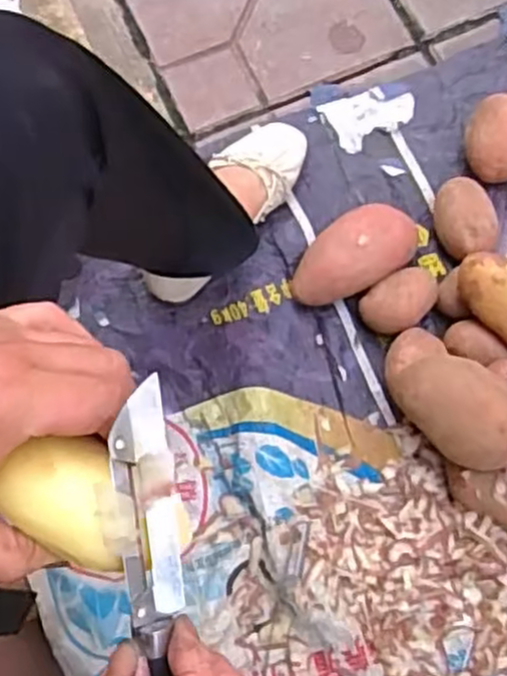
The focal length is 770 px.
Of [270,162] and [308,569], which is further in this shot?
[270,162]

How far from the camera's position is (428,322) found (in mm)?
797

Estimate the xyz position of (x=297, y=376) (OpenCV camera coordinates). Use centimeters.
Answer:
(4.5, 4.1, 80.1)

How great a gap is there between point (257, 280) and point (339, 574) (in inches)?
12.57

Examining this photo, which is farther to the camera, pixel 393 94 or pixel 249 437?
pixel 393 94

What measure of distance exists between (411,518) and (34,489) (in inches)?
20.61

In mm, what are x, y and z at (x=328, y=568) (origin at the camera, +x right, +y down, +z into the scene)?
(71, 220, 720)

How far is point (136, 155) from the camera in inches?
21.08

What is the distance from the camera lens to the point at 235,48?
93.9cm

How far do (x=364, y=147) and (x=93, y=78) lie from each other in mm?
475

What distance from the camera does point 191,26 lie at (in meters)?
0.944

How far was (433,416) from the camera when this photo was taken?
2.218 ft

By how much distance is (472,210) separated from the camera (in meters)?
0.805

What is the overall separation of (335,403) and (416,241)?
0.188m

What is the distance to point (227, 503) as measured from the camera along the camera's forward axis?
2.480 ft

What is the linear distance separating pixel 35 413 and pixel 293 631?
51.2cm

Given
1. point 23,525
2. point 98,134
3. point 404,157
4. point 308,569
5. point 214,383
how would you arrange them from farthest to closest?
point 404,157, point 214,383, point 308,569, point 98,134, point 23,525

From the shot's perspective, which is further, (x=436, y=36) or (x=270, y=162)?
(x=436, y=36)

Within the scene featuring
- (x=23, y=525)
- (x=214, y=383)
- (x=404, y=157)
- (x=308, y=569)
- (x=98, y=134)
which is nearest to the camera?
(x=23, y=525)

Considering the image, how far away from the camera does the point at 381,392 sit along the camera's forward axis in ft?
2.611

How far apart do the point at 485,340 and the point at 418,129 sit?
27.4 cm

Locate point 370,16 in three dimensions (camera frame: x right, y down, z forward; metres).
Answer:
(0.140, -0.384, 0.944)

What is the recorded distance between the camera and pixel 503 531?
717 mm
